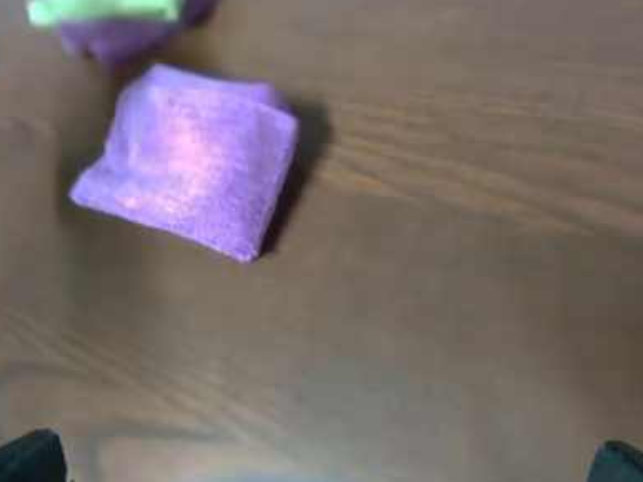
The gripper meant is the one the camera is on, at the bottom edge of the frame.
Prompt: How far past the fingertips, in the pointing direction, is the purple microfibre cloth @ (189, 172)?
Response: About 11.1 in.

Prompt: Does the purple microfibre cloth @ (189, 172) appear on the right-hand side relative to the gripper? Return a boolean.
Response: False

